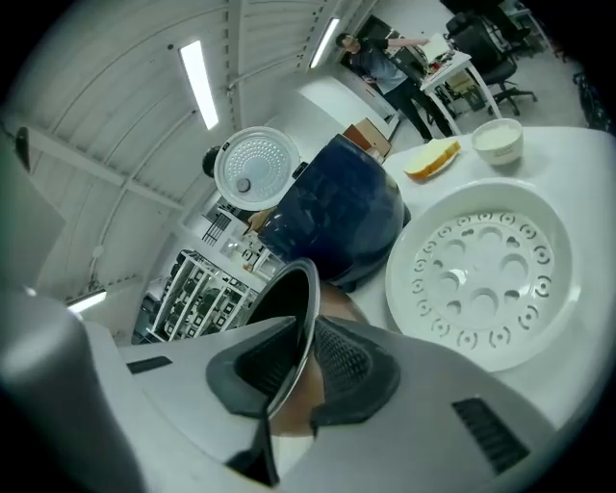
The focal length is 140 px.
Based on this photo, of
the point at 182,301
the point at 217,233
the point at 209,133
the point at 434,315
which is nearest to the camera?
the point at 434,315

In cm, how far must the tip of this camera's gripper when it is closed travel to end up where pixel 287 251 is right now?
13.0

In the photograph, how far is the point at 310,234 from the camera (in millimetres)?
199

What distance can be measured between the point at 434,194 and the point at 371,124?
11.344 feet

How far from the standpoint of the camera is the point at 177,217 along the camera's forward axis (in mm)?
2370

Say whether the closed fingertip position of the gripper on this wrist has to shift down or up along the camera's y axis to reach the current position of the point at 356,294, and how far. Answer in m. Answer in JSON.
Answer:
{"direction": "down", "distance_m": 0.042}

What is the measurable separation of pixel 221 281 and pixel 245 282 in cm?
56.2

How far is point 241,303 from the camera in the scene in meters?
2.35

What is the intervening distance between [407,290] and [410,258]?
0.05 meters

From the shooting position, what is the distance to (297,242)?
0.21 m

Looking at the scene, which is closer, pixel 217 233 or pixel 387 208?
pixel 387 208

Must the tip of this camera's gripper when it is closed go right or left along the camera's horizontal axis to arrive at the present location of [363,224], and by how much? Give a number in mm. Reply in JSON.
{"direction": "right", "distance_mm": 86}

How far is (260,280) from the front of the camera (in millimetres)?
2949

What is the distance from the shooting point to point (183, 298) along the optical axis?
2242mm

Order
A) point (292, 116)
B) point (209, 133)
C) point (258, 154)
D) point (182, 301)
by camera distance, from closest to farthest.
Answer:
point (258, 154)
point (209, 133)
point (182, 301)
point (292, 116)

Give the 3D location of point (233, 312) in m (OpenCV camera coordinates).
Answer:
(-1.343, 1.264, 2.389)

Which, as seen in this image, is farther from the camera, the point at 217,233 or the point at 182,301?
the point at 217,233

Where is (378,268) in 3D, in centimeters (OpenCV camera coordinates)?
(13.4, 4.4, 24.9)

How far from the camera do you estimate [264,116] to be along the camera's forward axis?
267.8 cm

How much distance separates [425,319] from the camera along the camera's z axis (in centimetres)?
12.3

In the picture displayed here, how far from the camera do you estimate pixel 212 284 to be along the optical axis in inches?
96.20

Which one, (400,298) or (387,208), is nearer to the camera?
(400,298)

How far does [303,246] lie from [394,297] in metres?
0.14

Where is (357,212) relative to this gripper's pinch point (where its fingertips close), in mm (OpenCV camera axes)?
(76, -96, 80)

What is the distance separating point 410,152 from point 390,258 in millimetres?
465

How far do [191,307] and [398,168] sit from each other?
11.841ft

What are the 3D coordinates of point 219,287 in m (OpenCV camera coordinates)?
(-1.625, 0.816, 2.458)
